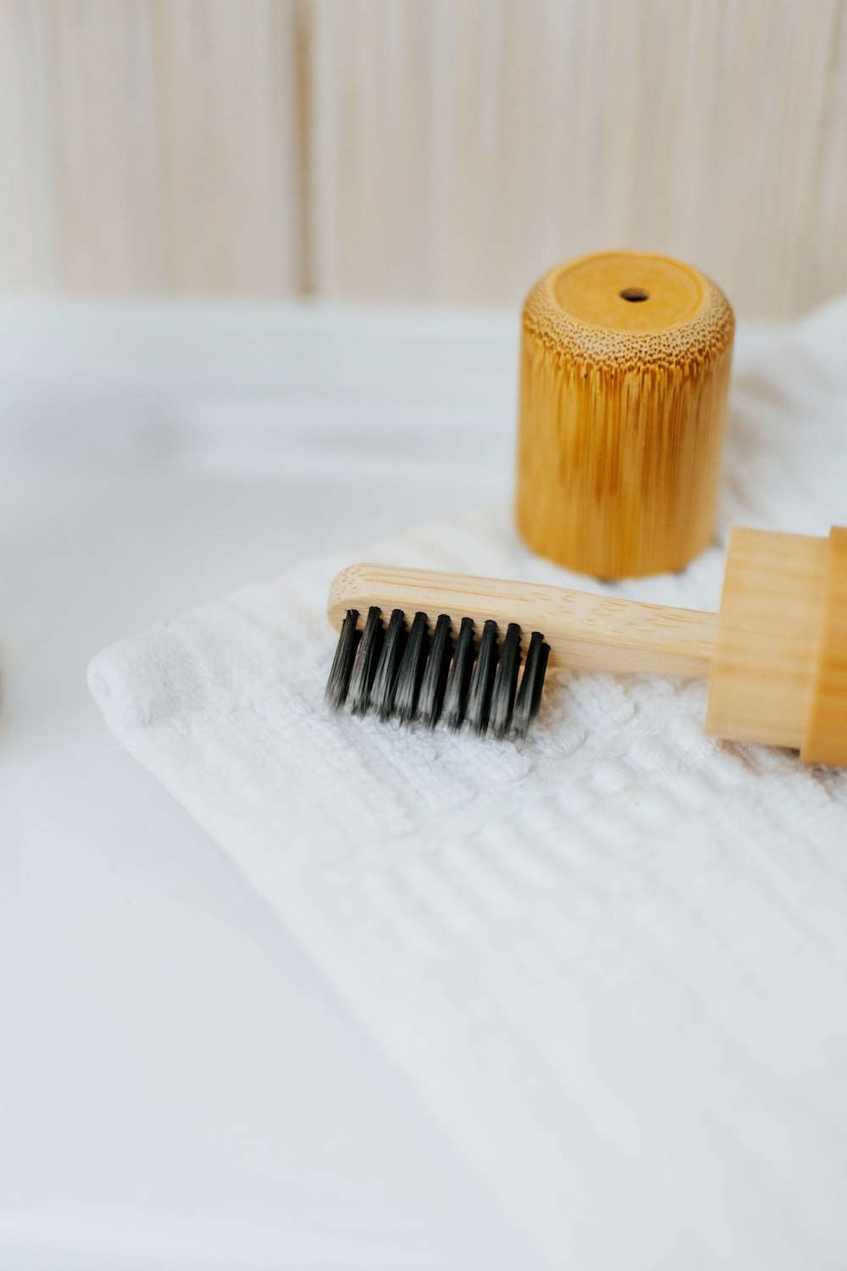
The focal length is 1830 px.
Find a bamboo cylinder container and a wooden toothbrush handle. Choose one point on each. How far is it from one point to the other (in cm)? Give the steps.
Bamboo cylinder container: pixel (622, 414), depth ≈ 23.7 cm
Wooden toothbrush handle: pixel (539, 610), depth ≈ 23.2 cm
Gap in the image plane ≈ 2.8 cm
Depth gap = 23.7 − 23.2 = 0.5 cm
Distance = √(gap in the image plane² + depth gap²) = √(2.8² + 0.5²) = 2.8 cm
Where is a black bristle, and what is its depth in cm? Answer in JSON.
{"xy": [437, 674], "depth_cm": 22.9}
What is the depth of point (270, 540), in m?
0.280
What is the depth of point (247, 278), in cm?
30.1
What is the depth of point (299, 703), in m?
0.236
